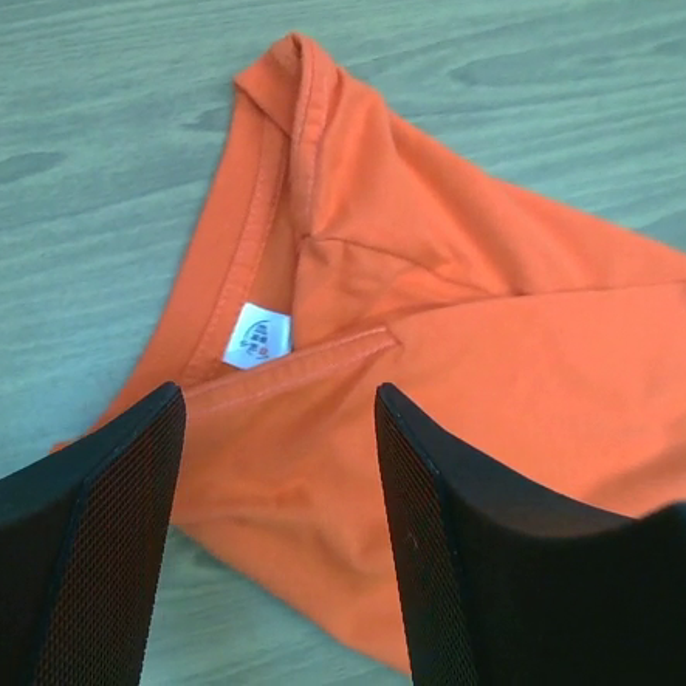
Tell me whether the bright orange-red fabric t-shirt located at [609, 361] sits left of the fingers.
Answer: no
Tell me whether the small white label sits left of the fingers.
Answer: yes
From the fingertips, how far forward (along the gripper axis) is the bright orange-red fabric t-shirt, in cm?
Answer: about 7.0 cm
What's the forward offset of the small white label from the fingertips along the tool axis, in cm?
Answer: about 6.5 cm
